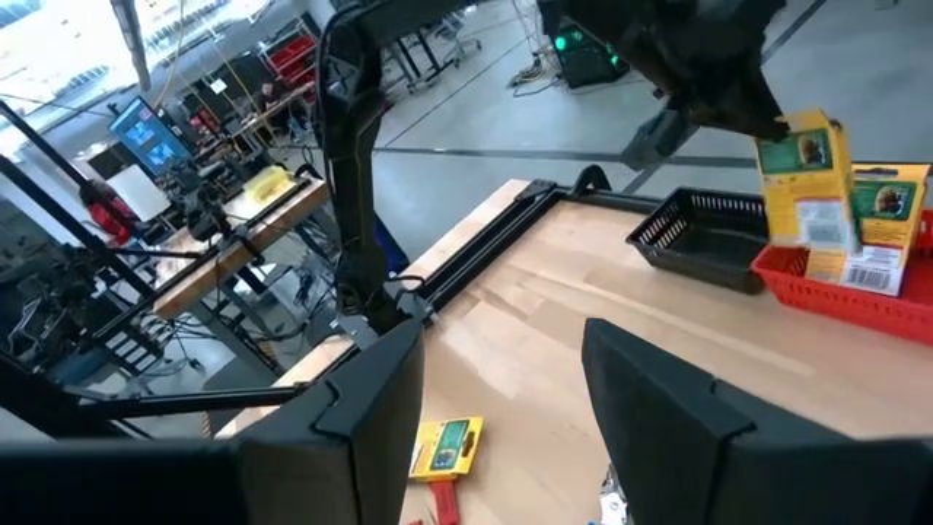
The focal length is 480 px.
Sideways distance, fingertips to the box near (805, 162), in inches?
Right: 10.5 inches.
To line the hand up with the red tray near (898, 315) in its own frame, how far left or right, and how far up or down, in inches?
Right: 13.1 inches, then down: 4.6 inches.
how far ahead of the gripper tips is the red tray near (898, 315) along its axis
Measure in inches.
Around 9.3 inches.
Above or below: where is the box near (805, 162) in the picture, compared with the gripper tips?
Above.
